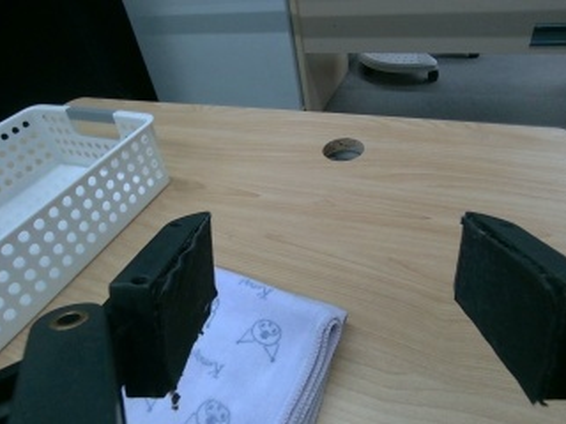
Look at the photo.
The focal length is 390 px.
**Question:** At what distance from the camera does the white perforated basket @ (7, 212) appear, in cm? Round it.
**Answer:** roughly 47 cm

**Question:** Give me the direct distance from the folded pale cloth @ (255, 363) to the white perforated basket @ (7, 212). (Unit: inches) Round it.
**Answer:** roughly 15 in

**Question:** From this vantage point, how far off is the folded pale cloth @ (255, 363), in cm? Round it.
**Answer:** roughly 24 cm

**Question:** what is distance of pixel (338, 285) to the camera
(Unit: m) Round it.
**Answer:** roughly 0.31 m

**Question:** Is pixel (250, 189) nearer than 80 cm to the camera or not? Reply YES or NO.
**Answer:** YES

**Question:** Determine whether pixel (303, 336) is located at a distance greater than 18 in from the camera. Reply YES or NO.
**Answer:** NO

